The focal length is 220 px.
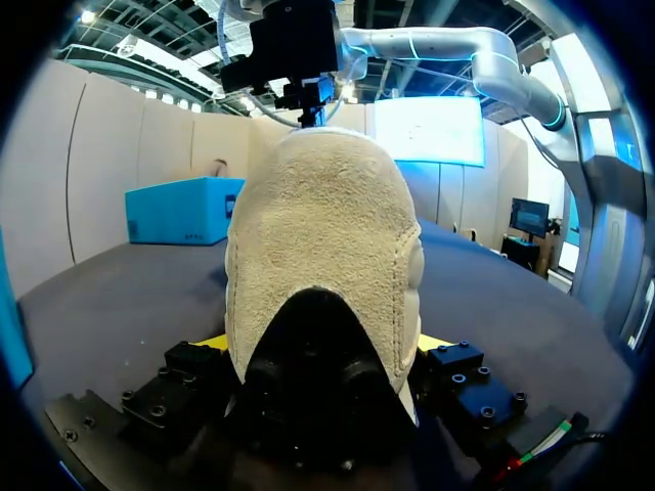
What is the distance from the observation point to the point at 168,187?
36.6 cm

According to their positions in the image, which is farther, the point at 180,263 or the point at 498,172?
the point at 498,172

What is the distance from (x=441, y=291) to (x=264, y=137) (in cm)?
280.0

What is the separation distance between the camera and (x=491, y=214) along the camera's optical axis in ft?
6.154

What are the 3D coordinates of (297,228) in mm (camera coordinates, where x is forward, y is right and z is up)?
(75, -10, 8)

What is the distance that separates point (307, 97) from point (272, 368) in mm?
209

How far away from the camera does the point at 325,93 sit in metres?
0.175

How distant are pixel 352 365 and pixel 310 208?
0.182 ft

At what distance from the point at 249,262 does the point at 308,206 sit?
3.0cm

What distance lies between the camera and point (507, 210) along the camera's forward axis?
185.3 cm

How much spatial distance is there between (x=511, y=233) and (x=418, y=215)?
131.2 cm

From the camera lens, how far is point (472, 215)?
1.899 metres

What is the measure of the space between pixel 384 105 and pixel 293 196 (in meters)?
2.236

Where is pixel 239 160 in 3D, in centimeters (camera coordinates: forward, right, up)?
(245.0, -109.5, 115.8)

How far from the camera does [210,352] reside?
0.261 feet

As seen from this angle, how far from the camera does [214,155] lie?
2.183 m

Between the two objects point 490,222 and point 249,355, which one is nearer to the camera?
point 249,355

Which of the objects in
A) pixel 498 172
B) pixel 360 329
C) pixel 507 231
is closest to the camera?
pixel 360 329

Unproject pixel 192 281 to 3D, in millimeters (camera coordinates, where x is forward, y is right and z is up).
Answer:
(237, -169, -40)

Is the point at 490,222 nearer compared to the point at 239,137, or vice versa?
the point at 490,222

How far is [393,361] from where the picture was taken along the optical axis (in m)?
0.069

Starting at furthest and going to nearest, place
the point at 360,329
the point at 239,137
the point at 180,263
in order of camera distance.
the point at 239,137 → the point at 180,263 → the point at 360,329

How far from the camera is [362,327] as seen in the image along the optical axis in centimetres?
6.8
